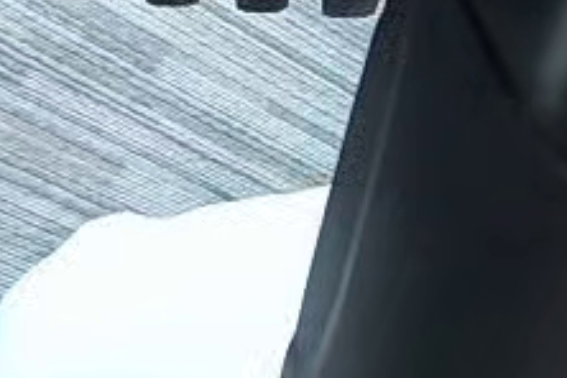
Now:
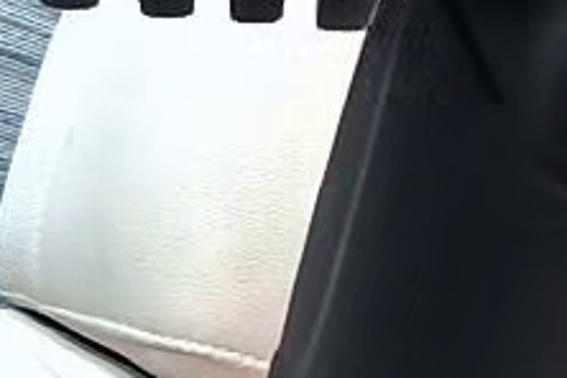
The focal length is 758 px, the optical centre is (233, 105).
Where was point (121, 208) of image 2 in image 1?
out of view
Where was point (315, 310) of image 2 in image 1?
on the gripper
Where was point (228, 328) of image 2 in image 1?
out of view
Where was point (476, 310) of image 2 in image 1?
on the gripper
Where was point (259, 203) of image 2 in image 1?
out of view
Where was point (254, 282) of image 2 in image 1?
out of view
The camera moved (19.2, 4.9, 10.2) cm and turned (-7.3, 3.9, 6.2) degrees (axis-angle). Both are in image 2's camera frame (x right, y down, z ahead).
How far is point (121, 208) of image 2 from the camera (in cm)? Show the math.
Match in image 1: out of view, so can't triangulate
Depth ~ 33.2 cm
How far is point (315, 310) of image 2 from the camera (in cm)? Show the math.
Match in image 1: it moves with the camera, so can't triangulate
Depth ~ 6.8 cm
